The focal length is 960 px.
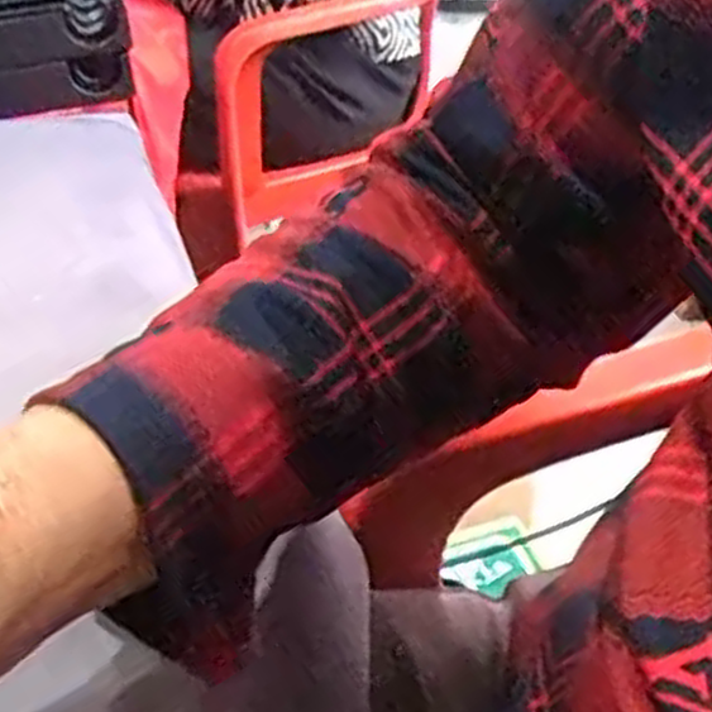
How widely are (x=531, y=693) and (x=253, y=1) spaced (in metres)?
0.818

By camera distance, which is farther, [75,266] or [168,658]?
[75,266]

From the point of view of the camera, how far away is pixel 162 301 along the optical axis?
43.8cm

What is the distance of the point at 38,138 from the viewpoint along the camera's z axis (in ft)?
1.873

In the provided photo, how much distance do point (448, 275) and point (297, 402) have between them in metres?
0.061

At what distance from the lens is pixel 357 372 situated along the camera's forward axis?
249mm

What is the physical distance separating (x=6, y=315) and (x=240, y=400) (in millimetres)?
241

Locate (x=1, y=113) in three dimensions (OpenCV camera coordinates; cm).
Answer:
(-22.7, -15.6, 61.2)

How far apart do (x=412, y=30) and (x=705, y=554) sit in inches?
35.28

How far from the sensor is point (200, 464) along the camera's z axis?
0.212 metres

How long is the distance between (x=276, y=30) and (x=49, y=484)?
79.0 cm

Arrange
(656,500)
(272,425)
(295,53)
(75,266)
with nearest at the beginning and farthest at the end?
(272,425) < (656,500) < (75,266) < (295,53)

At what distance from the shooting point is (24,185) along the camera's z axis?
1.719 feet

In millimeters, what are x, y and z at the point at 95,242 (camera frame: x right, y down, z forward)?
(-129, -56, 473)

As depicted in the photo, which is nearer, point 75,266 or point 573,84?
point 573,84

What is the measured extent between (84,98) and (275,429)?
1.565 ft

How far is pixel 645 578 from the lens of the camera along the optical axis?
9.28 inches

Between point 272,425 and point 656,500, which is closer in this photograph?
point 272,425

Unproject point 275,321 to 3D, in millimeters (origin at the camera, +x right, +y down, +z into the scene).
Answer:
(-20, -9, 240)

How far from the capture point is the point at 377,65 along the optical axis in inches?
40.56

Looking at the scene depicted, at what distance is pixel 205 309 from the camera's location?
0.794 feet

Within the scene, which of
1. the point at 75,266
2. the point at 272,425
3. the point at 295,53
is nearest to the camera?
the point at 272,425

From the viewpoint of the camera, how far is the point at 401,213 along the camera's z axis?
278mm
